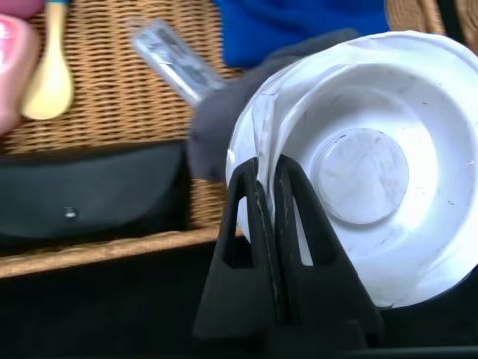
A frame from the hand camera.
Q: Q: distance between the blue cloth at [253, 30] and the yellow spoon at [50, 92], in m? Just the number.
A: 0.18
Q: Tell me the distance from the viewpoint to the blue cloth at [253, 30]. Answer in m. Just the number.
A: 0.27
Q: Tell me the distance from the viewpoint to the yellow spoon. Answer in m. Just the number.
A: 0.26
